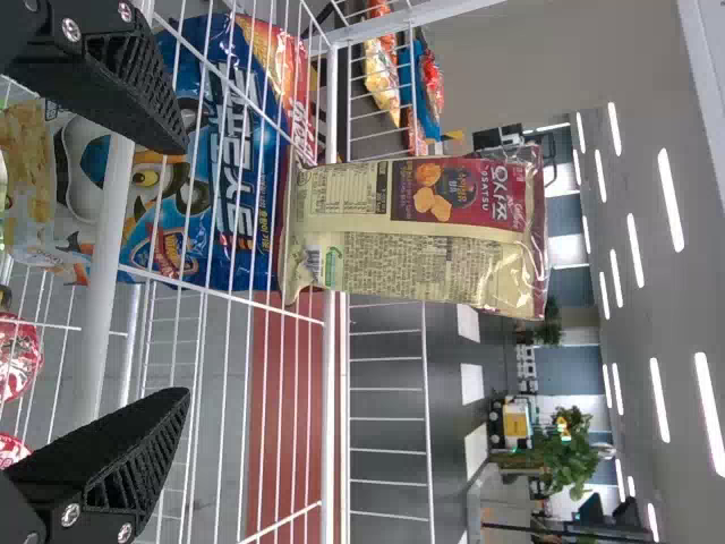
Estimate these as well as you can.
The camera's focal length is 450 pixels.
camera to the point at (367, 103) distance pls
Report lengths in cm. approx. 117cm
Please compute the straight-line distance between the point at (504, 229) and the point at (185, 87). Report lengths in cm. approx. 32cm
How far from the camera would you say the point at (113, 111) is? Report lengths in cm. approx. 13cm
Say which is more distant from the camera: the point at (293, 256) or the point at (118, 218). the point at (293, 256)
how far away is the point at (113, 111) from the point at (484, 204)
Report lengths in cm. approx. 30cm
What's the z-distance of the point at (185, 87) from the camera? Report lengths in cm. approx. 41cm
